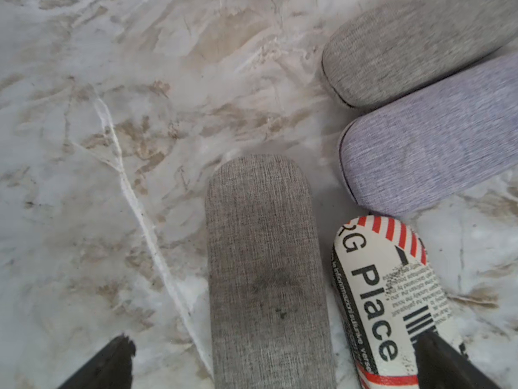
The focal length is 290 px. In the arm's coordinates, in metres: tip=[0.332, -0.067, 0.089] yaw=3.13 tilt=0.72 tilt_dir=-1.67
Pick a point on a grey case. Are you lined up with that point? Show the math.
Grey case: at (266, 273)
Where the gripper would land if lowered vertically: (264, 320)
Offset right in the picture: about 0.001 m
Offset up in the picture: about 0.021 m
Picture right, in the arm's axes = (cos(yaw), sin(yaw)) = (cos(3.13), sin(3.13)) = (-1.000, 0.012)
Picture up, in the arm's axes = (-sin(yaw), cos(yaw)) = (-0.012, -1.000)
Move = offset right * picture right + offset up * picture up = 0.001 * (-1.000, 0.012) + 0.021 * (-0.012, -1.000) = (-0.001, -0.021) m
Target = tip + move = (0.332, -0.067) + (-0.001, -0.021) = (0.331, -0.088) m
Distance to move = sqrt((-0.001)^2 + (-0.021)^2) = 0.021 m
Lined up (within 0.02 m)? 0.021 >= 0.02, so no
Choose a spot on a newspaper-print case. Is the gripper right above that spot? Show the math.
Newspaper-print case: at (383, 310)
Where the gripper would land if lowered vertically: (264, 320)
Offset right in the picture: about 0.058 m
Offset up in the picture: about 0.004 m
Picture right, in the arm's axes = (cos(yaw), sin(yaw)) = (cos(3.13), sin(3.13)) = (-1.000, 0.012)
Picture up, in the arm's axes = (-sin(yaw), cos(yaw)) = (-0.012, -1.000)
Move = offset right * picture right + offset up * picture up = 0.058 * (-1.000, 0.012) + 0.004 * (-0.012, -1.000) = (-0.058, -0.003) m
Target = tip + move = (0.332, -0.067) + (-0.058, -0.003) = (0.274, -0.070) m
Distance to move = sqrt((-0.058)^2 + (-0.003)^2) = 0.058 m
Lined up (within 0.02 m)? 0.058 >= 0.02, so no
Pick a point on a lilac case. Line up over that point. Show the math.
Lilac case: at (460, 129)
Where the gripper would land if lowered vertically: (264, 320)
Offset right in the picture: about 0.114 m
Offset up in the picture: about 0.095 m
Picture right, in the arm's axes = (cos(yaw), sin(yaw)) = (cos(3.13), sin(3.13)) = (-1.000, 0.012)
Picture up, in the arm's axes = (-sin(yaw), cos(yaw)) = (-0.012, -1.000)
Move = offset right * picture right + offset up * picture up = 0.114 * (-1.000, 0.012) + 0.095 * (-0.012, -1.000) = (-0.115, -0.094) m
Target = tip + move = (0.332, -0.067) + (-0.115, -0.094) = (0.217, -0.161) m
Distance to move = sqrt((-0.115)^2 + (-0.094)^2) = 0.149 m
Lined up before moving (within 0.02 m)? 0.149 >= 0.02, so no
